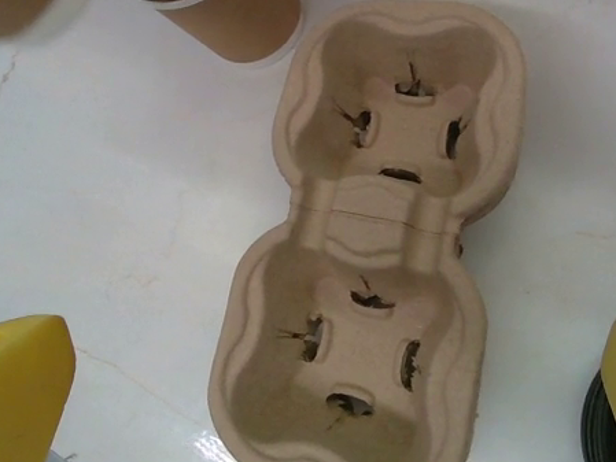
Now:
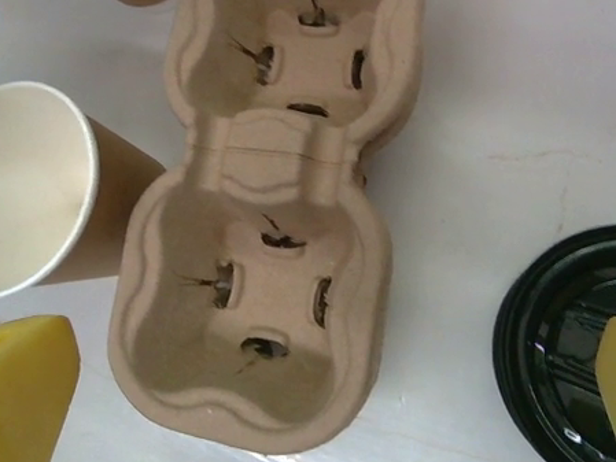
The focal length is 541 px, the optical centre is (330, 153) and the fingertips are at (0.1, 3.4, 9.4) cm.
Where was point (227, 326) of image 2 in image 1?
[313, 380]
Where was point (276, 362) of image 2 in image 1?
[362, 421]
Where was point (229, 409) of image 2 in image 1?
out of view
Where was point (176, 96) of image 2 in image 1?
[284, 157]
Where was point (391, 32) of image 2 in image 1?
[496, 112]
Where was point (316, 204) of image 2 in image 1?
[414, 271]
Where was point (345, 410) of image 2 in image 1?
out of view
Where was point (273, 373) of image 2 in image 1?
[361, 433]
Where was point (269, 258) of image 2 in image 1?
[358, 316]
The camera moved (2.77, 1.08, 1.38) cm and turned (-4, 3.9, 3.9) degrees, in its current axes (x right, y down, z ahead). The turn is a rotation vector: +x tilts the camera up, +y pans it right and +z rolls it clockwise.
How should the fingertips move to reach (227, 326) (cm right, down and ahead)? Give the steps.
In image 1: (313, 380)
Lens distortion: small
With the camera's turn undone = (313, 380) rotated by (4, -3.9, -3.9) degrees = (291, 339)
Parallax in x = 291 - 227 = 64 px
Pixels from centre = 291 - 330 = -39 px
Depth = (focal length · move right - pixels from centre · move ahead) / parallax = (541 · 2.77 - (-39) · 1.38) / 64 = (1498.57 - (-53.82)) / 64 = 1552.39 / 64 = 24.3 cm
Right of the camera = (x - centre x) · depth / focal length = (227 - 330) · 24.3 / 541 = -4.6 cm
Down from the camera = (y - centre y) · depth / focal length = (326 - 153) · 24.3 / 541 = 7.8 cm
Offset = (right, down, depth) - fingertips = (-4.6, 7.8, 24.3) - (0.1, 3.4, 9.4) = (-4.7, 4.4, 14.9) cm
Between the fingers? no
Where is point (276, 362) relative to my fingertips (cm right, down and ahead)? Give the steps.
In image 1: (362, 421)
Lens distortion: small
With the camera's turn undone = (362, 421) rotated by (4, -3.9, -3.9) degrees = (341, 373)
Parallax in x = 341 - 276 = 65 px
Pixels from centre = 341 - 330 = 11 px
Depth = (focal length · move right - pixels from centre · move ahead) / parallax = (541 · 2.77 - 11 · 1.38) / 65 = (1498.57 - 15.18) / 65 = 1483.39 / 65 = 22.8 cm
Right of the camera = (x - centre x) · depth / focal length = (276 - 330) · 22.8 / 541 = -2.3 cm
Down from the camera = (y - centre y) · depth / focal length = (362 - 153) · 22.8 / 541 = 8.8 cm
Offset = (right, down, depth) - fingertips = (-2.3, 8.8, 22.8) - (0.1, 3.4, 9.4) = (-2.4, 5.4, 13.4) cm
Between the fingers? no
